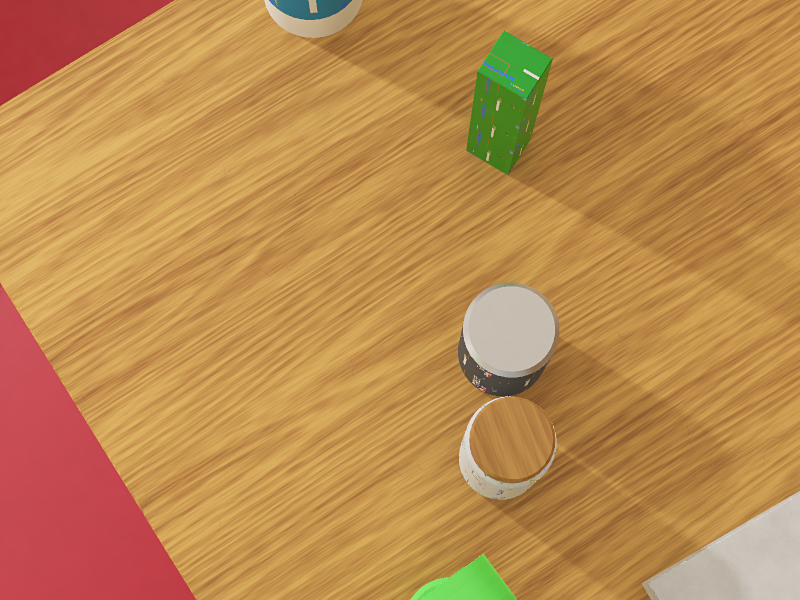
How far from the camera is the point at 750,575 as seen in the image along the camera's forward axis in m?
1.171

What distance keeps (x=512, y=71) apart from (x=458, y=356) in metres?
0.260

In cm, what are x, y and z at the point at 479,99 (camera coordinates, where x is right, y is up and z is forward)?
(6.1, 15.4, 114.0)

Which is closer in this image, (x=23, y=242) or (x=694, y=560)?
(x=694, y=560)

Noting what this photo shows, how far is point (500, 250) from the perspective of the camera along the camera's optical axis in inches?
49.55

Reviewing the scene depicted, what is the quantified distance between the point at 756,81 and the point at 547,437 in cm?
40.9

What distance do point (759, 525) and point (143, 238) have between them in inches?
21.98

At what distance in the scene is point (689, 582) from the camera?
1.169 metres

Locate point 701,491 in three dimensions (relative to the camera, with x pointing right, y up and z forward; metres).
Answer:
(0.246, -0.157, 1.217)

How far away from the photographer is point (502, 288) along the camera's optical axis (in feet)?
3.737

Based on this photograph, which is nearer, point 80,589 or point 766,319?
point 766,319

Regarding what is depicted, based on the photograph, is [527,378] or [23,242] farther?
[23,242]

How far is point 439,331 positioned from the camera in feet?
4.082

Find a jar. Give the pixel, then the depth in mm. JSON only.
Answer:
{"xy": [507, 447], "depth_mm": 1080}

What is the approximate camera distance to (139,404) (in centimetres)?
123.2

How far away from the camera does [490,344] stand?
113.0 centimetres

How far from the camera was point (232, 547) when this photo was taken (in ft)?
3.963

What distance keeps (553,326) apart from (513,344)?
34mm
